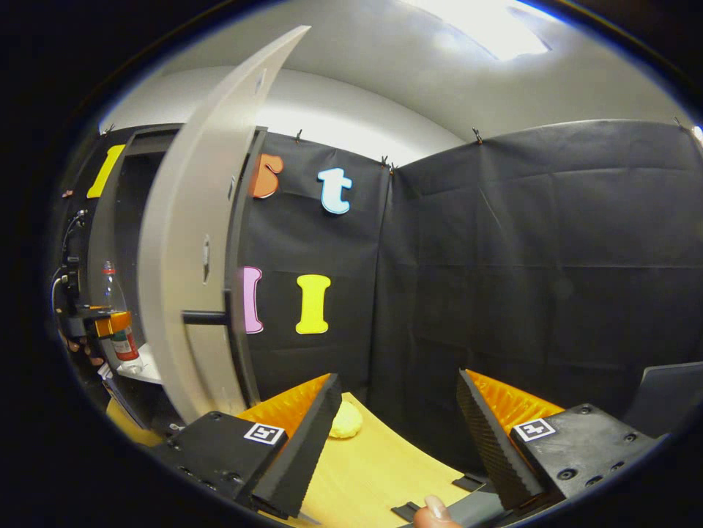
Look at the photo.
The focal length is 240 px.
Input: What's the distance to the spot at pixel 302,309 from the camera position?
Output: 98.5 centimetres.
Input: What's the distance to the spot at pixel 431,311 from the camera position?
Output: 89.1 centimetres.
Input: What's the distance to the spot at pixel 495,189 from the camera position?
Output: 72.5 centimetres.
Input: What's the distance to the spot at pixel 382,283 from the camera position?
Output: 112.8 centimetres.
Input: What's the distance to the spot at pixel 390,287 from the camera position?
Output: 108.4 centimetres.
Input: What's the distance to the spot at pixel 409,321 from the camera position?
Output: 96.8 centimetres.
